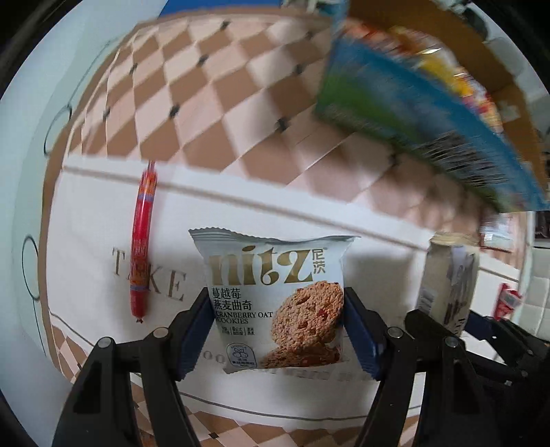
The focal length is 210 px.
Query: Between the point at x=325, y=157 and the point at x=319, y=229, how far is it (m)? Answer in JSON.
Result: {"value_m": 0.053}
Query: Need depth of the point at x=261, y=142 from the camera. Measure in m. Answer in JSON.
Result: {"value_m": 0.146}
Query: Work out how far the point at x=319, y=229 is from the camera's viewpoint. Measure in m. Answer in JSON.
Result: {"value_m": 0.144}
